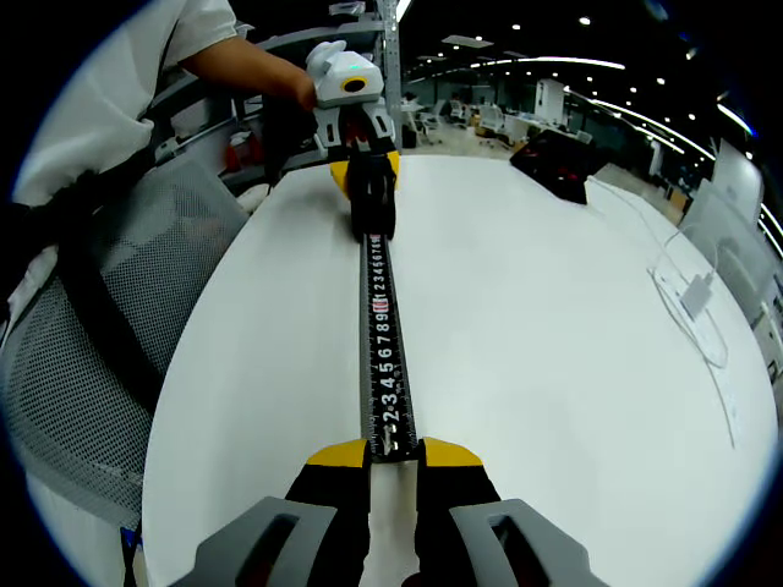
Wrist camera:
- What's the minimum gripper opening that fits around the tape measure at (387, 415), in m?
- 0.026 m
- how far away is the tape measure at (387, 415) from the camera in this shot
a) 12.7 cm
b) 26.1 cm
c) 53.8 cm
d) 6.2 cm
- a
